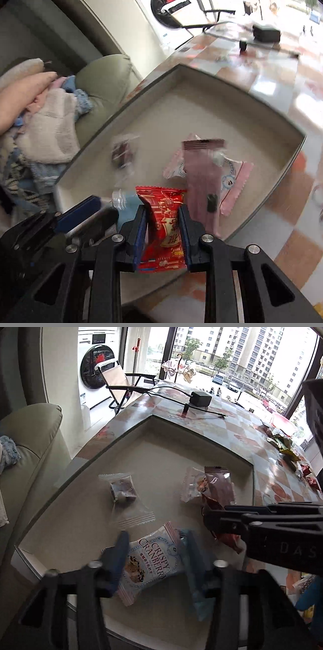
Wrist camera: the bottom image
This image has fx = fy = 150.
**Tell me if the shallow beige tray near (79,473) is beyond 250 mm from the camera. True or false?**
False.

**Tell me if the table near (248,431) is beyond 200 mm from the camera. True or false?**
True.

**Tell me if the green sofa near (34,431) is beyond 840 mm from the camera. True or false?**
False.

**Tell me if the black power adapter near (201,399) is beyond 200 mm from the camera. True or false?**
True.

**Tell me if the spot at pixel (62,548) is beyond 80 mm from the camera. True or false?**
True.

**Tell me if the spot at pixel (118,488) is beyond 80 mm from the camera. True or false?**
True.

